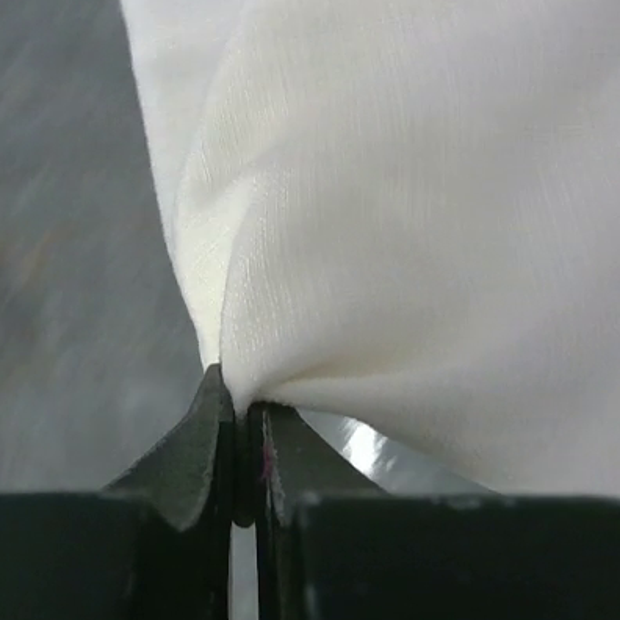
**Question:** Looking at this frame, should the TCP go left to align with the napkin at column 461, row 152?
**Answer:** No

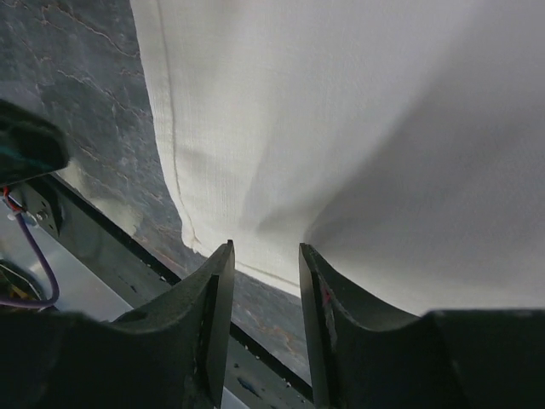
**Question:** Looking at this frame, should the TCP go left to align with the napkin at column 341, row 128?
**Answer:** No

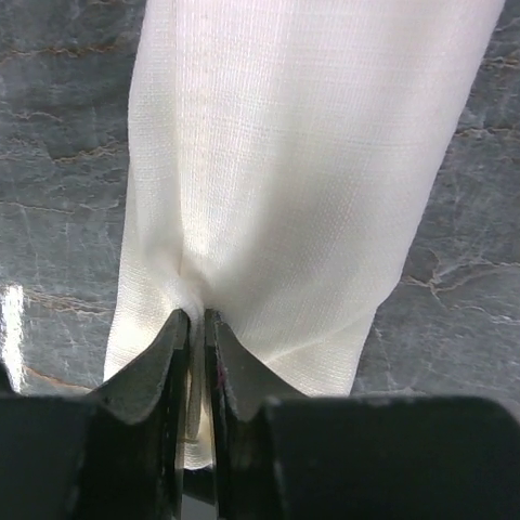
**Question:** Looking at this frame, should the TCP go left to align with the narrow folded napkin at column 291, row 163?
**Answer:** No

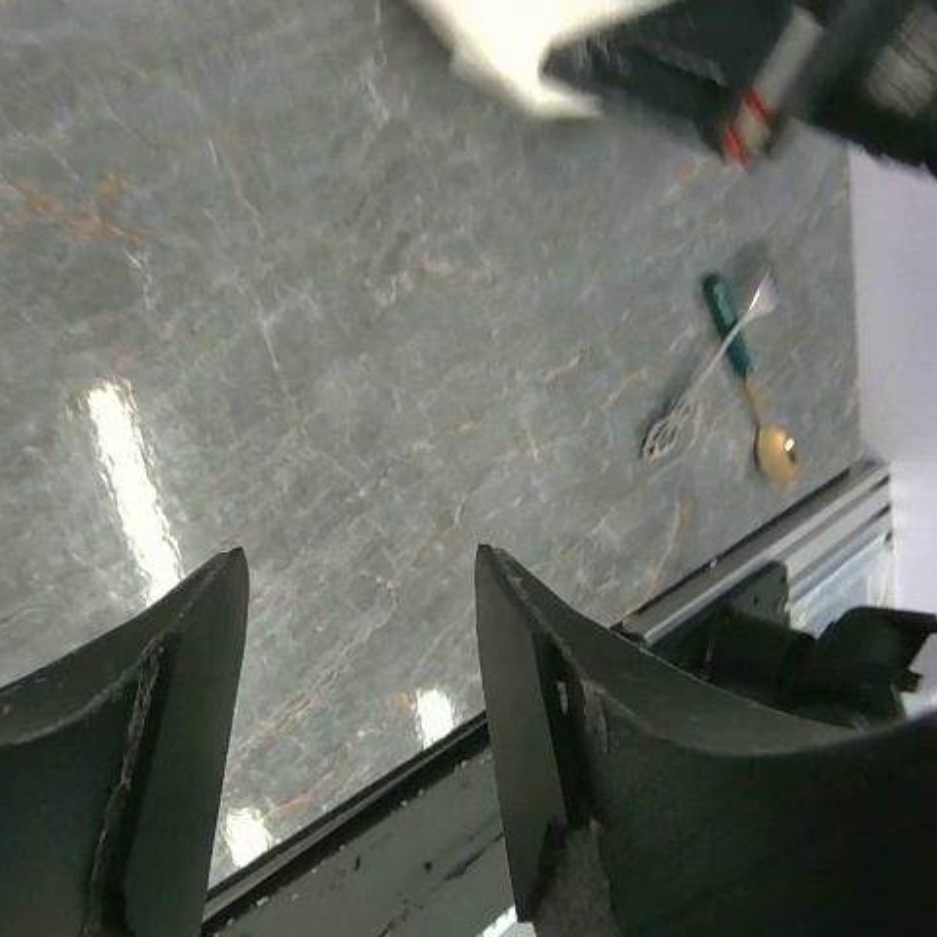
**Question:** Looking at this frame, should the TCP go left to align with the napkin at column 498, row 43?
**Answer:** No

